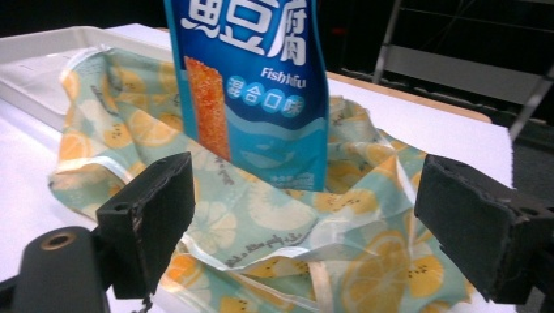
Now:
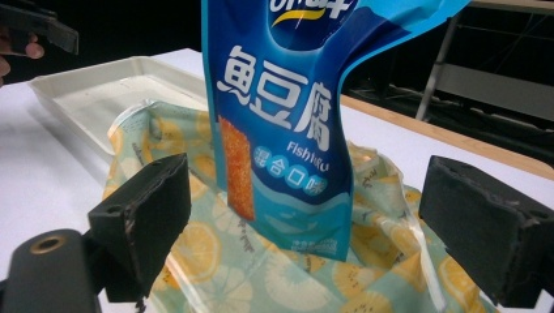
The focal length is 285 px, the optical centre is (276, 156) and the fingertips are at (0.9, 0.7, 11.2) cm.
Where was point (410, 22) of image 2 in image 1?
out of view
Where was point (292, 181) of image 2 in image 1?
[268, 106]
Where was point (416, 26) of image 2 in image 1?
out of view
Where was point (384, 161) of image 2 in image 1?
[350, 104]
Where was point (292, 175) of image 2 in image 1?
[268, 100]
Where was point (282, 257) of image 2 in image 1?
[264, 185]
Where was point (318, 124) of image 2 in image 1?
[293, 40]
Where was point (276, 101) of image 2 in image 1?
[248, 26]
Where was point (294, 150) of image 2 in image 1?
[269, 75]
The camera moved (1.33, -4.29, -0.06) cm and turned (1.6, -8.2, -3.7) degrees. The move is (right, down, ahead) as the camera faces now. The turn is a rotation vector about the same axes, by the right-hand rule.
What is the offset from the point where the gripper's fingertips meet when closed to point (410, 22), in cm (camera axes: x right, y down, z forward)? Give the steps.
In image 1: out of view, so can't triangulate
Depth by eye ≈ 12.9 cm
Right of the camera = (x - centre x) * depth / focal length = (410 - 276) * 12.9 / 285 = 6.1 cm
Down from the camera = (y - centre y) * depth / focal length = (22 - 156) * 12.9 / 285 = -6.1 cm
From the fingertips = (right, down, depth) - fingertips = (6.1, -6.1, 12.9) - (0.9, 0.7, 11.2) = (5.2, -6.8, 1.7) cm
Between the fingers? no
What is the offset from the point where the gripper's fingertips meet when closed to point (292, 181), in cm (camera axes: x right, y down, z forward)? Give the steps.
In image 1: (268, 106)
Lens distortion: small
With the camera's turn undone = (268, 106) rotated by (-1.6, 8.2, 3.7) degrees = (312, 115)
Shift in y = 115 - 181 = -66 px
Pixels from centre = 115 - 156 = -41 px
Depth = (focal length * move down - pixels from centre * move ahead) / shift = (285 * (-4.29) - (-41) * (-0.06)) / (-66) = (-1222.65 - 2.46) / (-66) = -1225.11 / (-66) = 18.6 cm
Right of the camera = (x - centre x) * depth / focal length = (292 - 276) * 18.6 / 285 = 1.0 cm
Down from the camera = (y - centre y) * depth / focal length = (181 - 156) * 18.6 / 285 = 1.6 cm
From the fingertips = (right, down, depth) - fingertips = (1.0, 1.6, 18.6) - (0.9, 0.7, 11.2) = (0.1, 0.9, 7.4) cm
Between the fingers? no
